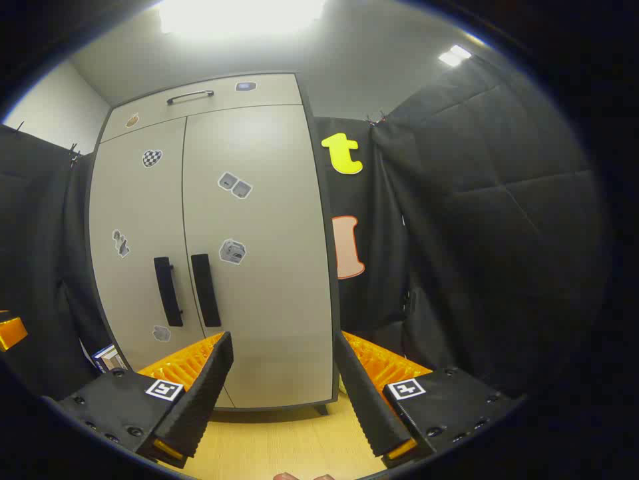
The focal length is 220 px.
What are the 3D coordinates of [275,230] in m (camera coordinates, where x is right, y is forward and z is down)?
(-0.073, 0.354, -0.019)

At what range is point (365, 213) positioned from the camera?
1001mm

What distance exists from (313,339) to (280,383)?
145 millimetres

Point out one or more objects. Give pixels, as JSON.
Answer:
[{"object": "bench", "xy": [282, 433]}]

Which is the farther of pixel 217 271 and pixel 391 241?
pixel 391 241

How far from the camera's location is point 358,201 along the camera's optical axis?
0.995m

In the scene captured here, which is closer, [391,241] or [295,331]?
[295,331]

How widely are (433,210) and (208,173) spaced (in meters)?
0.797

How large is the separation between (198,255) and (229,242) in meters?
0.061

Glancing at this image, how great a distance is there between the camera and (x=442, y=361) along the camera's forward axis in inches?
28.33

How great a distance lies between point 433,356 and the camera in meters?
0.760

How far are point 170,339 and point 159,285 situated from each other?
144 mm

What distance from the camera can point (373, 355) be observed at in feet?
0.363

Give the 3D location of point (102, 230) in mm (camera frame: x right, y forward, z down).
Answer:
(-445, 272, -28)

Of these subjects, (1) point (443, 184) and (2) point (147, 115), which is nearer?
(2) point (147, 115)

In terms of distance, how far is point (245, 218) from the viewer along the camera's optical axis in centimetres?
34.2

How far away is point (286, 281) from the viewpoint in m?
0.357

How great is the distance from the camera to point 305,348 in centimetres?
36.6
